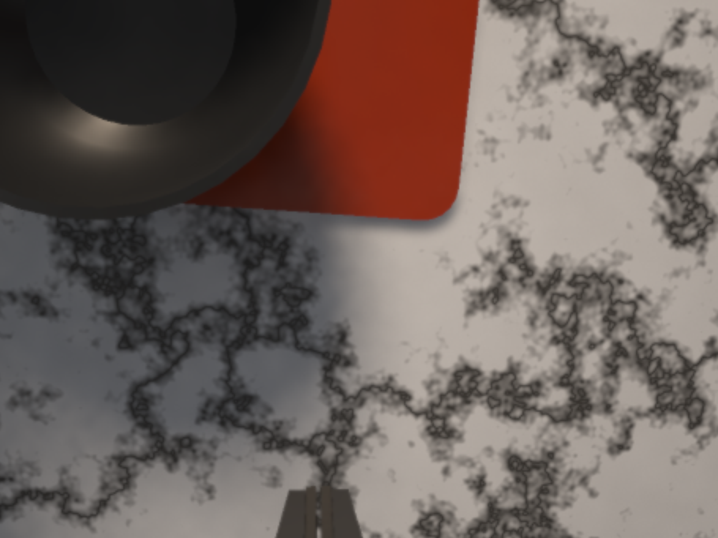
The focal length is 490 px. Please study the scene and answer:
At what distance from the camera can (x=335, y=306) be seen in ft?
0.537

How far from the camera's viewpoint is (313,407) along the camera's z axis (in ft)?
0.550

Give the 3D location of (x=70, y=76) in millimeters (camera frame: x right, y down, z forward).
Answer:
(-85, -57, 139)

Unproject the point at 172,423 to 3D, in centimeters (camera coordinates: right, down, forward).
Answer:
(-6.3, 5.3, 16.3)

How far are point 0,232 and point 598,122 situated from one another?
194mm

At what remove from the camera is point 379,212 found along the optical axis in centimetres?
15.9

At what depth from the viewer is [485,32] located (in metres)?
0.156

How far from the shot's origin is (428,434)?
0.174 m

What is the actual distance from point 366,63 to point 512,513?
0.162 m

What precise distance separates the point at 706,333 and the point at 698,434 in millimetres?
37

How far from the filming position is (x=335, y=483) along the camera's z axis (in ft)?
0.566

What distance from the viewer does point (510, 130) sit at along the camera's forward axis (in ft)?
0.531

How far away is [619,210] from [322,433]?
12.4 centimetres

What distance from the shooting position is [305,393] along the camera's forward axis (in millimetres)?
167

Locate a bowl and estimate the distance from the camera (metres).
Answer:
[79,32], 0.138 metres
